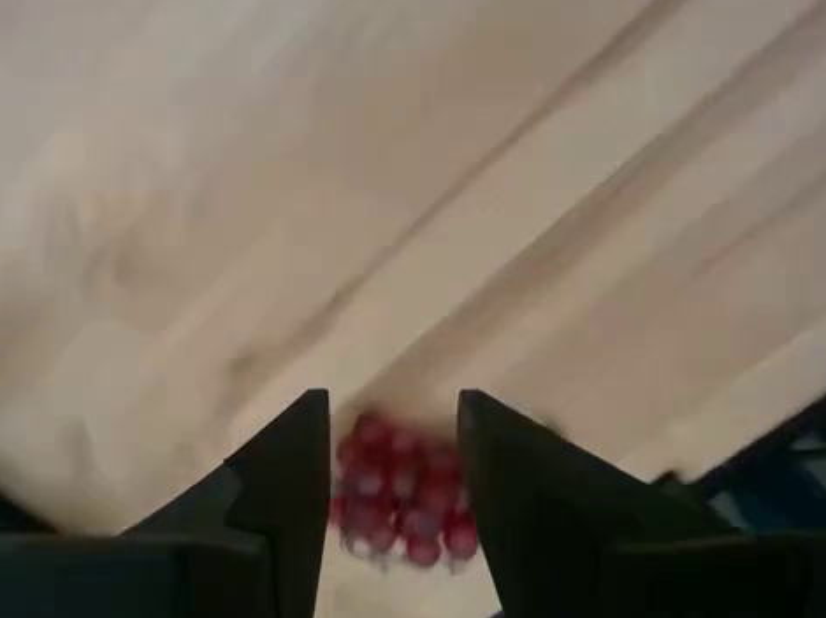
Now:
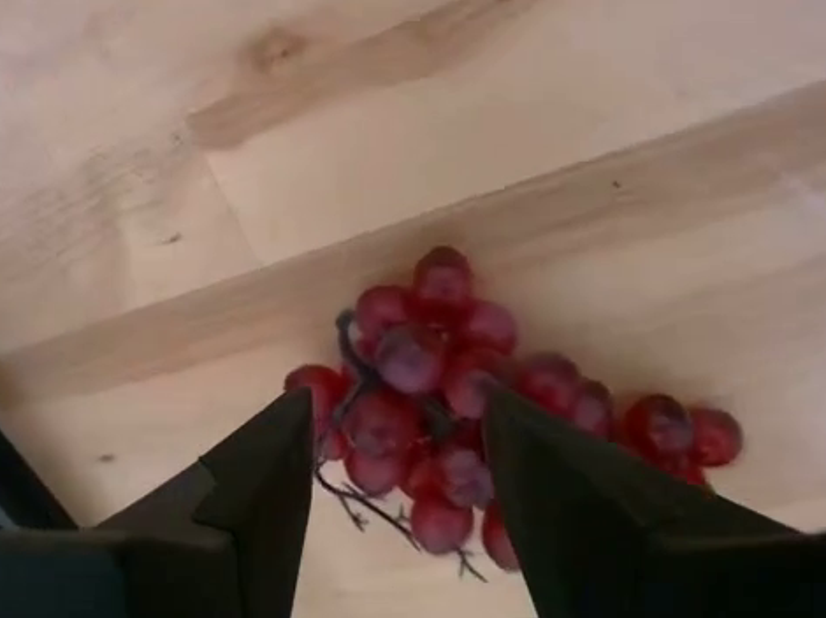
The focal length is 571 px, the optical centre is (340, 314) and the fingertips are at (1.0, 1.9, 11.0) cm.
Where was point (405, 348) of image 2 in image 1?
[363, 476]
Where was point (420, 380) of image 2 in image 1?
[376, 487]
